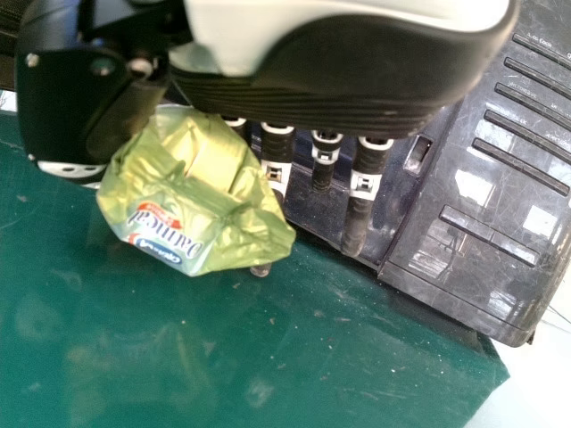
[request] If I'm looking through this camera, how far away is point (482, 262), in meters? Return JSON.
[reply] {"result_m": 0.169}
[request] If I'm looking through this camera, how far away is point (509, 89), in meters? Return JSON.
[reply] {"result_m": 0.160}
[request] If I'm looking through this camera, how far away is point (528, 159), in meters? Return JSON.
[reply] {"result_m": 0.159}
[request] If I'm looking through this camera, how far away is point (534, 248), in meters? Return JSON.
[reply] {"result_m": 0.160}
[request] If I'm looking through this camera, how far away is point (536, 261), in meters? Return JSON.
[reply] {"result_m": 0.159}
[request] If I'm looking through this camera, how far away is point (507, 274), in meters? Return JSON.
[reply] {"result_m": 0.165}
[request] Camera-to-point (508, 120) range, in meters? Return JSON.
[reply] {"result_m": 0.161}
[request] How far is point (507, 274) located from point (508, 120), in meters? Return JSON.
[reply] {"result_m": 0.085}
